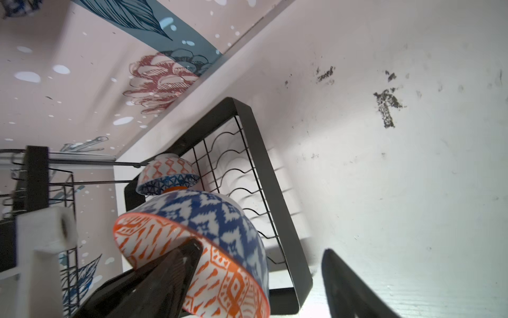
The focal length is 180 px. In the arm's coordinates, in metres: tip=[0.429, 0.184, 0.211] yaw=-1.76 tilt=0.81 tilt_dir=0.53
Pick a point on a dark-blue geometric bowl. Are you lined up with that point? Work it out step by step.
Dark-blue geometric bowl: pixel (167, 176)
Spot straight below the gripper: (251, 258)
Gap right in the image ~ -0.250 m
Gap up in the image ~ 0.041 m
Image right, in the arm's axes = (cos(yaw), sin(yaw)) = (cos(-1.76), sin(-1.76)) = (-0.188, -0.982)
Image up, in the arm's axes = (-sin(yaw), cos(yaw)) = (0.982, -0.188)
Move = gap right * image right + gap up * image up = -0.250 * (-0.188, -0.982) + 0.041 * (0.982, -0.188) = (0.087, 0.238) m
Target = tip + move = (0.429, 0.184) + (0.087, 0.238) = (0.516, 0.422) m
Distance to move = sqrt(0.087**2 + 0.238**2) = 0.253 m
Lined up (within 0.02 m)? 0.253 >= 0.02, so no
